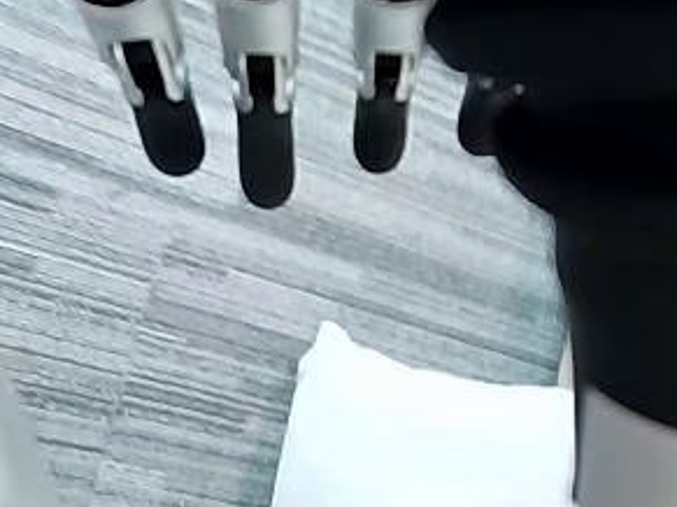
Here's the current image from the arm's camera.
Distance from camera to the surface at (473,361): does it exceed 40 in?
no
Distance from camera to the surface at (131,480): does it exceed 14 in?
yes
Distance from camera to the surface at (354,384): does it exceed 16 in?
yes
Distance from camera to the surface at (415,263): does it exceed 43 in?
no
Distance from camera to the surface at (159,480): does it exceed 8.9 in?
yes
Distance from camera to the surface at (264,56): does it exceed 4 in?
yes
